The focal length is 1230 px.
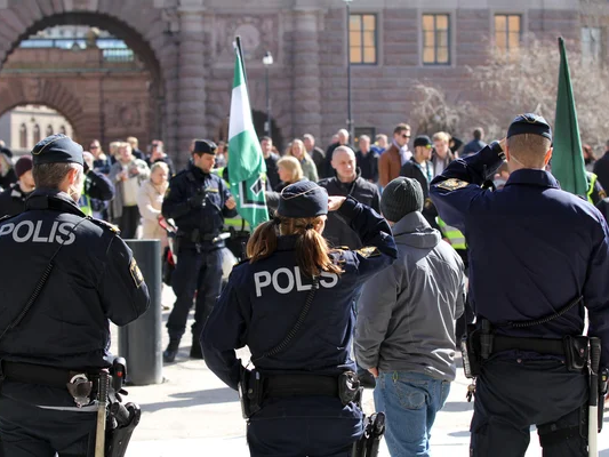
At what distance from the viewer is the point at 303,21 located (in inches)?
1553

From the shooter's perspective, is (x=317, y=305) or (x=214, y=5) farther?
(x=214, y=5)

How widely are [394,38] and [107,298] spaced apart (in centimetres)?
3598

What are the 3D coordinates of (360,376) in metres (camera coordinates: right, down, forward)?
(0.37, 0.97, 8.04)

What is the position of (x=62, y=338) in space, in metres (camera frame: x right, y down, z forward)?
(-1.02, 0.47, 5.18)

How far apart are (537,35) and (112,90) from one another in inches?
1069

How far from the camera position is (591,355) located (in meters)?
5.28

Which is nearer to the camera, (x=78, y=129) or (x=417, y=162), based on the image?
(x=417, y=162)

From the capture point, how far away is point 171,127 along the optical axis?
3949 cm

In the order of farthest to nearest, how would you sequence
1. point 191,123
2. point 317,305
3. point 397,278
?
1. point 191,123
2. point 397,278
3. point 317,305

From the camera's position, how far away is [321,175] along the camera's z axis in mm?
22317

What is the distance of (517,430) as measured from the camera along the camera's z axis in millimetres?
5338

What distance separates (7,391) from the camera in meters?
5.19

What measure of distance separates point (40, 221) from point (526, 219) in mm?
2113

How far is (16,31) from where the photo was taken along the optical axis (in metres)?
38.8

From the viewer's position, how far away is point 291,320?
5.07 metres

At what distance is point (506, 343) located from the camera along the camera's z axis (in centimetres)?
535

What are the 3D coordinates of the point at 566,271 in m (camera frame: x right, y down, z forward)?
(1.14, 0.19, 5.36)

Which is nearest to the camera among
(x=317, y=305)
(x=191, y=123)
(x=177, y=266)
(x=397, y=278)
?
(x=317, y=305)

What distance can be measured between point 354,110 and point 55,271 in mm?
35604

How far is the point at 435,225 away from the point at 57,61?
51.0 metres

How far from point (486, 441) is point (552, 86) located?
112 ft
